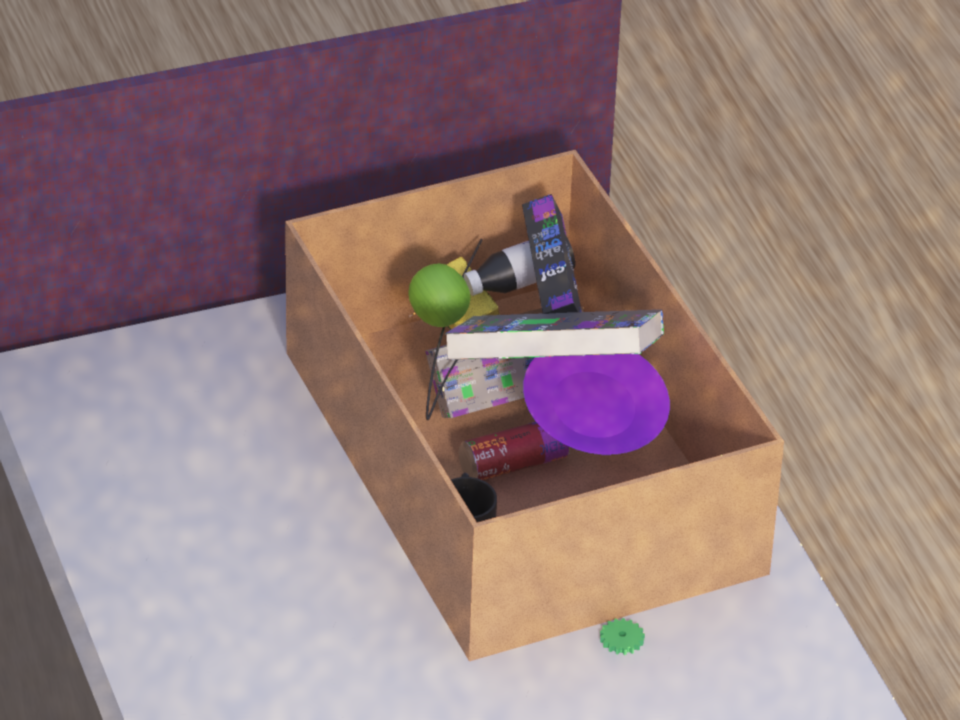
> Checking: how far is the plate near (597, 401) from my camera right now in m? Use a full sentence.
From the viewpoint of this photo, the plate near (597, 401) is 4.85 meters away.
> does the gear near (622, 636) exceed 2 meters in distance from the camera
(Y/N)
Y
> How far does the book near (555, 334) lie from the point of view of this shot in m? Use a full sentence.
The book near (555, 334) sits 4.73 meters from the camera.
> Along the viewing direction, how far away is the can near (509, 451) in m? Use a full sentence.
From the lens, the can near (509, 451) is about 4.91 meters away.
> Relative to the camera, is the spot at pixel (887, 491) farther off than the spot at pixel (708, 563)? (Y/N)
Y
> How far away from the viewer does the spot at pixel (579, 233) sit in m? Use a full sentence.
From the viewpoint of this photo, the spot at pixel (579, 233) is 5.13 meters away.
